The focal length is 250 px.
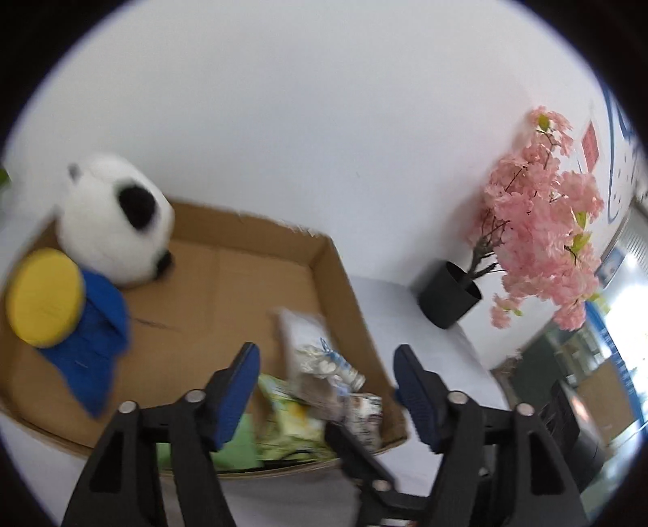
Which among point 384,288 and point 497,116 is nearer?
point 497,116

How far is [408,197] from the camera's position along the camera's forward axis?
39.9 centimetres

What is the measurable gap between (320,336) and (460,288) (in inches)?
13.22

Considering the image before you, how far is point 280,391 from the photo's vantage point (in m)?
0.22

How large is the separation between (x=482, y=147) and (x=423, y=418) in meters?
0.47

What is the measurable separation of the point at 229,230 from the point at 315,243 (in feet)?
0.47

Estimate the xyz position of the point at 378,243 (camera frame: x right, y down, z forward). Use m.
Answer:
(0.100, -0.069, 0.459)

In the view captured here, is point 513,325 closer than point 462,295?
No

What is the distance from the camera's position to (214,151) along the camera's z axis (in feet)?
0.92

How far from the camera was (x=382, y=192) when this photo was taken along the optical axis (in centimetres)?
38.6

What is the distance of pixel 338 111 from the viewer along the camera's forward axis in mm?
280

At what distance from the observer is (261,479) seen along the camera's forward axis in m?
0.17

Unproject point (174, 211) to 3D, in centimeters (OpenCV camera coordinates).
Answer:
(-22.2, -10.1, 31.0)

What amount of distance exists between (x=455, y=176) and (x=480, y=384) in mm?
411

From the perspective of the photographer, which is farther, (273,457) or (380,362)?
(380,362)

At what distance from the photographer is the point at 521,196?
0.31m

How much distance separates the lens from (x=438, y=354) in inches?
16.89

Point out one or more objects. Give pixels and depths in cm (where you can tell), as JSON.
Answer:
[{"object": "blue cloth", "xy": [95, 345]}, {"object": "yellow disc", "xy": [45, 298]}, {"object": "black pot", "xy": [448, 298], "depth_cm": 48.5}, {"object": "shallow cardboard box", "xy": [340, 276], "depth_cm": 36.7}, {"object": "green-yellow packet", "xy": [296, 422], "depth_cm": 20.3}, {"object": "pink blossom tree", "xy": [543, 219]}]
